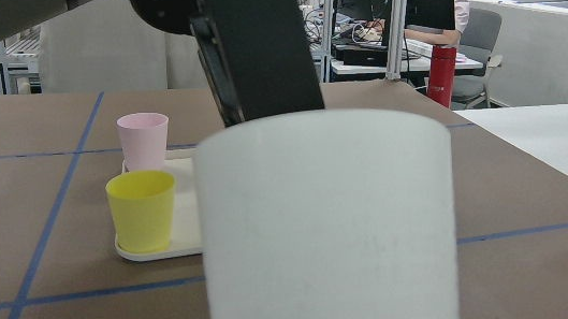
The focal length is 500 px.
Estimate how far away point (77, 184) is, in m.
0.76
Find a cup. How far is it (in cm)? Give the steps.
Location: (140, 194)
Endpoints: (140, 171), (140, 252)
Span in pixels = 252 - 171 = 81 px
Physical span ≈ 9.7 cm
Depth = focal length · physical span / span in pixels = 500 · 9.7 / 81 = 59.9 cm
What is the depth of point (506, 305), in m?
0.52
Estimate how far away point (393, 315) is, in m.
0.11
